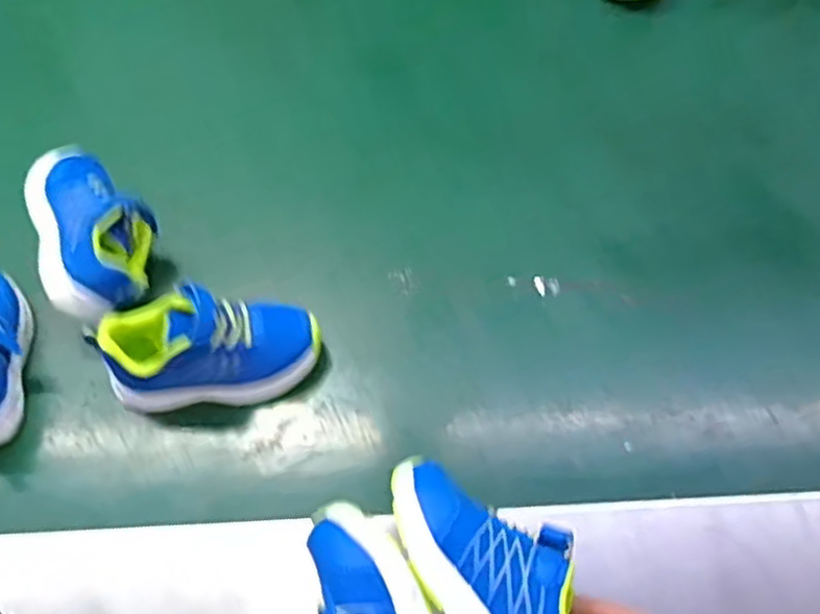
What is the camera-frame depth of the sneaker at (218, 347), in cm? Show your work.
Opposite edges: (92, 344), (319, 326)
Physical span parallel to the image plane ~ 17.6 cm
Span in pixels = sqrt((319 - 92)**2 + (344 - 326)**2) = 228 px
Focal length ~ 730 px
Depth = focal length * physical span / span in pixels = 730 * 17.6 / 228 = 56.4 cm
